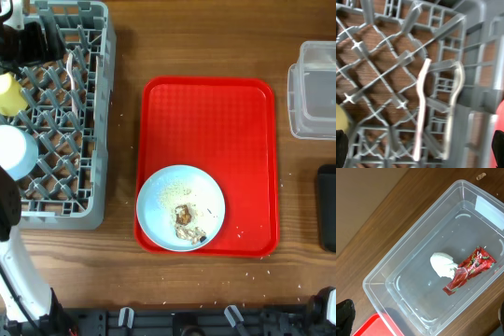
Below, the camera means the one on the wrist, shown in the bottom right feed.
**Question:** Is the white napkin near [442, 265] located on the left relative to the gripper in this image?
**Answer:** no

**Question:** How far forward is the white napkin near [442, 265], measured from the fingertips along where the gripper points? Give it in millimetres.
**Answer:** ~234 mm

